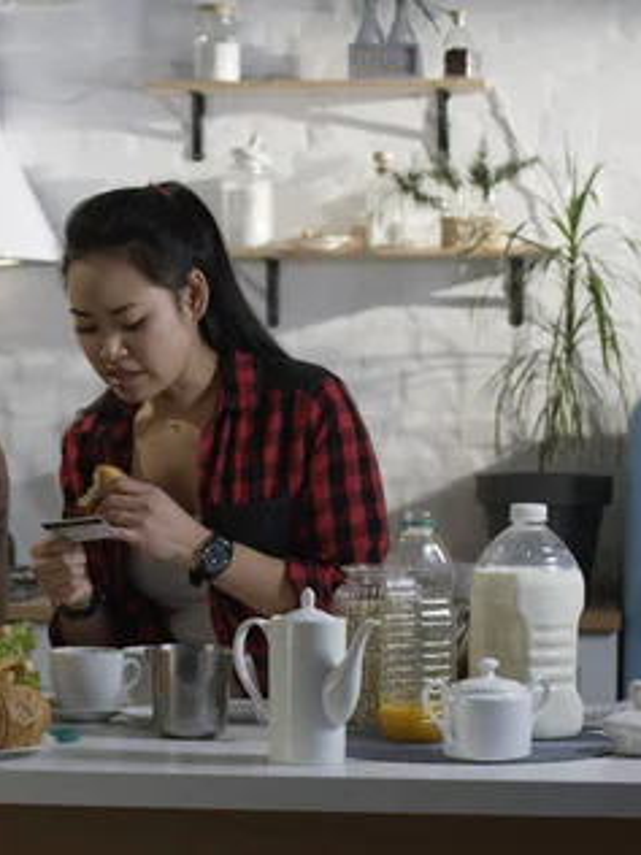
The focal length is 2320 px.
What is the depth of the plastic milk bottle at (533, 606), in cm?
271.9
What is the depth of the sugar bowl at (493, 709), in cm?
254.5
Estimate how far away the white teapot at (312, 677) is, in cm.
253.1
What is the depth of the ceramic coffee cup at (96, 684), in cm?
283.2
